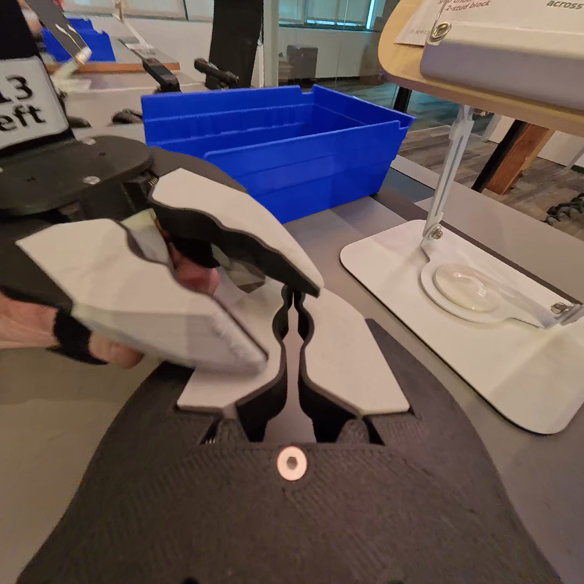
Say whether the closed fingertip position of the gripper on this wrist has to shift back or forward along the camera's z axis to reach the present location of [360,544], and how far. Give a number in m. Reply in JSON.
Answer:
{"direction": "back", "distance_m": 0.105}

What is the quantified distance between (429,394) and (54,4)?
1857mm

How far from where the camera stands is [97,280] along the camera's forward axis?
0.247 feet

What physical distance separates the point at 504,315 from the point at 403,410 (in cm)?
23.1

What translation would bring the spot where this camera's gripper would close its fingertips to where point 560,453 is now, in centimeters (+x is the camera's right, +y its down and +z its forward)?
(17.5, 11.3, 1.6)

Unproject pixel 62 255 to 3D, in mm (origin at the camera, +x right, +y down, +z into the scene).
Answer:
(-76, -12, 81)

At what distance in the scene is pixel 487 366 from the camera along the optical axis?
19.5 centimetres

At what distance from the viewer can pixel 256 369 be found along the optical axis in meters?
0.07

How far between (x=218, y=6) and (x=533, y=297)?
1.56m

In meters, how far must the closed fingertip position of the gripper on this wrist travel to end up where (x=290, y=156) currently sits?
0.16

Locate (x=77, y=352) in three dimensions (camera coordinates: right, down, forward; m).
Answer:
(-0.094, 0.026, 0.108)

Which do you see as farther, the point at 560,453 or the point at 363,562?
the point at 560,453

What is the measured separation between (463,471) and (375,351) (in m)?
0.04

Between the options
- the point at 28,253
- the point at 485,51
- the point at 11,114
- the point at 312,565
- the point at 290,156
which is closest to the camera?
the point at 312,565

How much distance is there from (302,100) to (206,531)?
0.53m

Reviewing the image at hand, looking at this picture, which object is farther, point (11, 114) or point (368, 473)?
point (11, 114)

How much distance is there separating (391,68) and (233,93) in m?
0.26

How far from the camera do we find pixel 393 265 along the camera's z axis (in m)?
0.27

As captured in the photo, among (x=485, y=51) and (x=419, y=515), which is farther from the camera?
(x=485, y=51)

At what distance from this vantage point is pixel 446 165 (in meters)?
0.21

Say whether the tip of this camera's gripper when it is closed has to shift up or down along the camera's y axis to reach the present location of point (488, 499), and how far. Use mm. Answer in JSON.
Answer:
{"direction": "down", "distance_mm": 49}

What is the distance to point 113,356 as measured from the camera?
0.346ft

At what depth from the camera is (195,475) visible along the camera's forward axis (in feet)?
0.16

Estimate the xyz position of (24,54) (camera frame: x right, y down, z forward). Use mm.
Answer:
(-105, -94, 97)

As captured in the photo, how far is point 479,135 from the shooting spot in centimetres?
325.7

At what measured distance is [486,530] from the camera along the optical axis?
0.138 ft

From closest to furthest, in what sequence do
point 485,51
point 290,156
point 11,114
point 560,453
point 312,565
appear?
point 312,565
point 11,114
point 485,51
point 560,453
point 290,156
